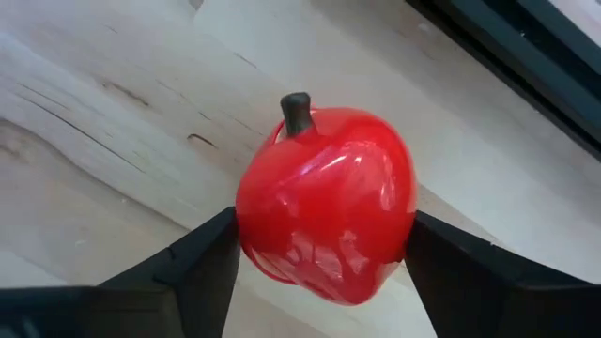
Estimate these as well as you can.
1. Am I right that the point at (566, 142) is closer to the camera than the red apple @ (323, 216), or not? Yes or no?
No.
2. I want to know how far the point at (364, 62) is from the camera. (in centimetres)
12.2
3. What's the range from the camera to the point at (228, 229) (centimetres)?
8.6
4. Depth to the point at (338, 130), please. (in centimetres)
8.5
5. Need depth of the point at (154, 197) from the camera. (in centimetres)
13.4
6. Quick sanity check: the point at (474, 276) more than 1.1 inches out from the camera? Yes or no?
Yes.
